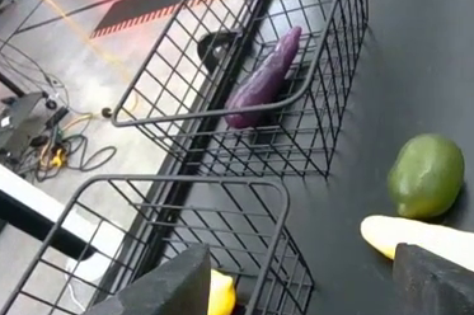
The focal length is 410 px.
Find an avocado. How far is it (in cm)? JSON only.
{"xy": [425, 178], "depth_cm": 30.7}
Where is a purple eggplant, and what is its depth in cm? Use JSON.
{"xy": [258, 89], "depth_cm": 48.1}
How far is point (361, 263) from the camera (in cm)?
34.1
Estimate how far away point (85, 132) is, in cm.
266.8
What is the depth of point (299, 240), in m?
0.382
